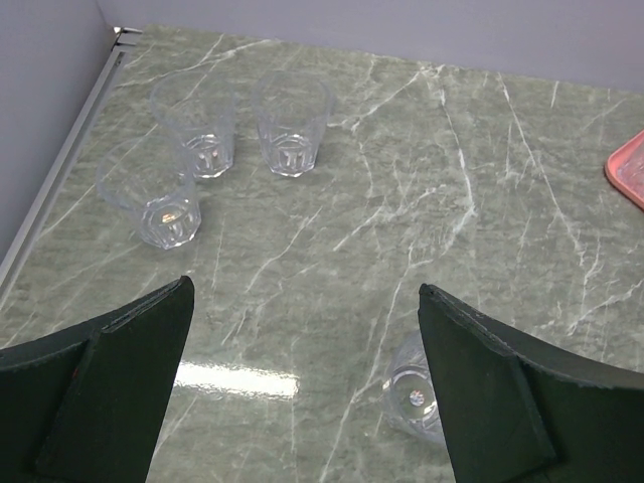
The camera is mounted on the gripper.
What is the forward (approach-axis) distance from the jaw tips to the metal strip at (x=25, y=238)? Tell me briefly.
About 18.5 cm.
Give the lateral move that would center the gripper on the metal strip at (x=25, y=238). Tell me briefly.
Estimate: 31.4 cm left.
